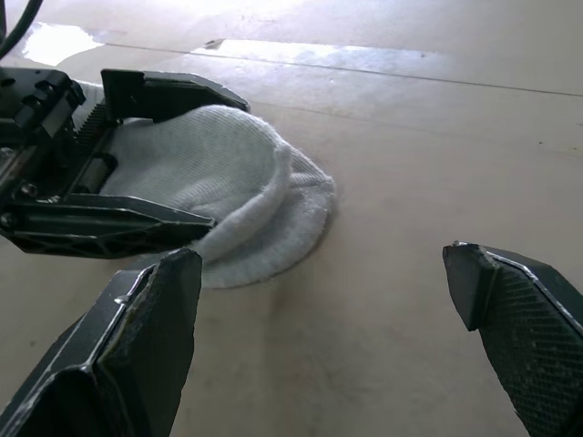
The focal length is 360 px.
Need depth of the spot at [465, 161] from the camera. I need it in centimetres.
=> It's roughly 14.8 centimetres from the lens.
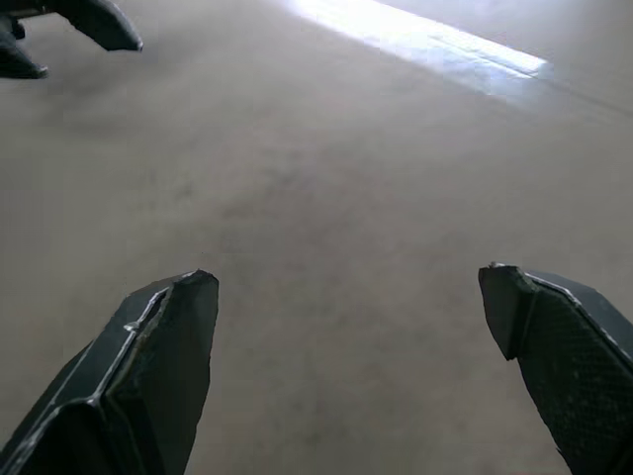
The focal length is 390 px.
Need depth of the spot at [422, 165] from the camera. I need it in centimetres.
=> It's roughly 19.9 centimetres from the lens.
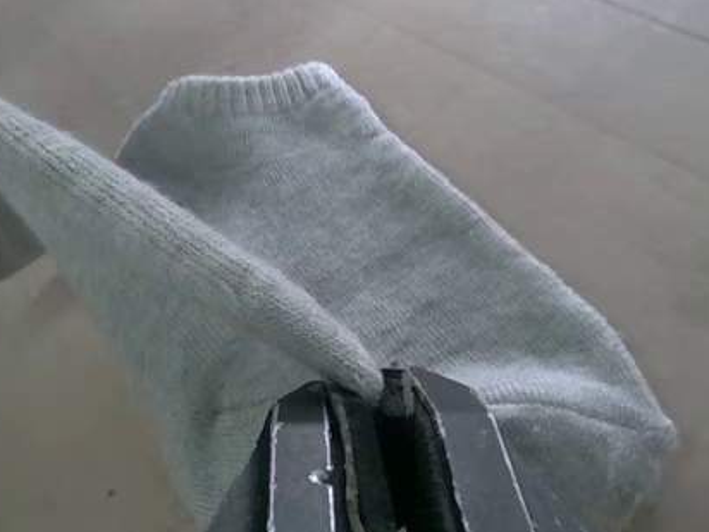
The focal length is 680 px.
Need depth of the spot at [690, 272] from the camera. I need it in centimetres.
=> It's roughly 15.8 centimetres from the lens.
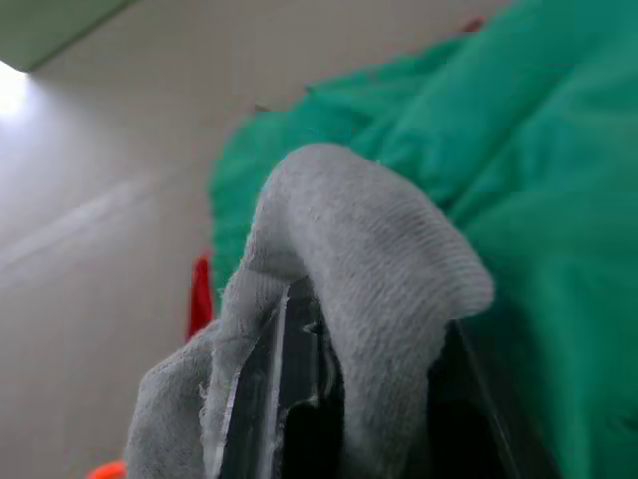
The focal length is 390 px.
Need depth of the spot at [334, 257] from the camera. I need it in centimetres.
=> It's roughly 6.3 centimetres from the lens.
